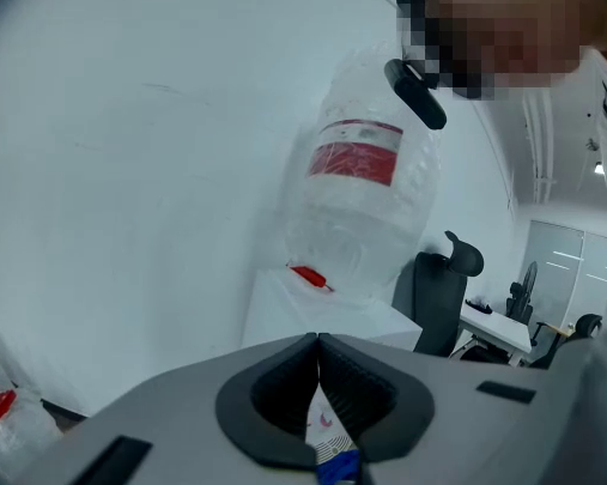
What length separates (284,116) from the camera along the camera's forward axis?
380 millimetres

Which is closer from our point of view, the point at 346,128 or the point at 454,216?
the point at 346,128

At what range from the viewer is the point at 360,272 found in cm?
27.0

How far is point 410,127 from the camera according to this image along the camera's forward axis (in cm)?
22.3

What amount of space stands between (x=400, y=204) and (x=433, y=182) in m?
0.103

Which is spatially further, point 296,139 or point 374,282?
point 296,139

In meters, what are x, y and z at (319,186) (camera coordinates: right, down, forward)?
(0.024, -0.088, 0.273)

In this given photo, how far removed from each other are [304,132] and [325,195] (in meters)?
0.248

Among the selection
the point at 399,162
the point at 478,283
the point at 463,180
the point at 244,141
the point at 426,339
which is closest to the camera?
the point at 399,162

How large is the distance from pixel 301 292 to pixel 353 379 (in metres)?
0.254

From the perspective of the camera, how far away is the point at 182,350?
1.237ft

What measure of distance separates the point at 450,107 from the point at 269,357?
4.018 ft

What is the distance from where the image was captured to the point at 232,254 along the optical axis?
395 millimetres

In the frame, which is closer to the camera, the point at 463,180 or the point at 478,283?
the point at 463,180

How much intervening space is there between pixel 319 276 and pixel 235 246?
0.712ft

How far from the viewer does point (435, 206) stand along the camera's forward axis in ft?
2.240

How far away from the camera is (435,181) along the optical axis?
0.272 m

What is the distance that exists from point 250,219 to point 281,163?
149 millimetres

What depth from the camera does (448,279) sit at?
0.677 m

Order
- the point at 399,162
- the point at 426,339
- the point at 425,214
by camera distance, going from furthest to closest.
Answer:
the point at 426,339 → the point at 425,214 → the point at 399,162

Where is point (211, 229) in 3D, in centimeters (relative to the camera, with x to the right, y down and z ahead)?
(-19.9, -2.9, 36.9)

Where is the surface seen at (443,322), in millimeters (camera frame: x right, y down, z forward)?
(638, 369, 650)

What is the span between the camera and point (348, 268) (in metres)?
0.267
